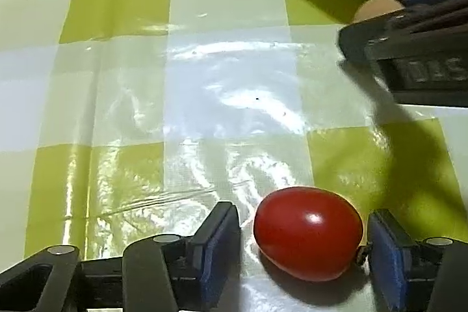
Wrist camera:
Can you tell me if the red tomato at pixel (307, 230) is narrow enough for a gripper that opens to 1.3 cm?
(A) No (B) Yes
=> (A)
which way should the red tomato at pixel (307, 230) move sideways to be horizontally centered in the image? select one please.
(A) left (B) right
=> (A)
